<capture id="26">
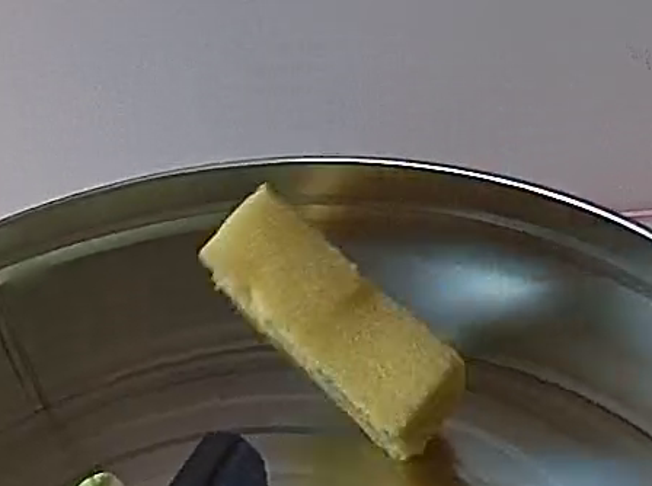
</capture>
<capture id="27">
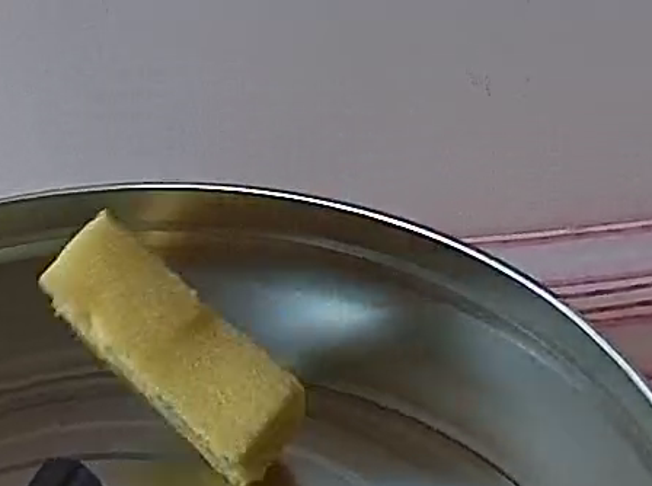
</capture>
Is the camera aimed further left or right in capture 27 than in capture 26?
Right.
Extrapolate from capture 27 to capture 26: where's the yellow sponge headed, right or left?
Right.
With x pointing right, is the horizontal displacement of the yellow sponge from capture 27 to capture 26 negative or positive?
Positive.
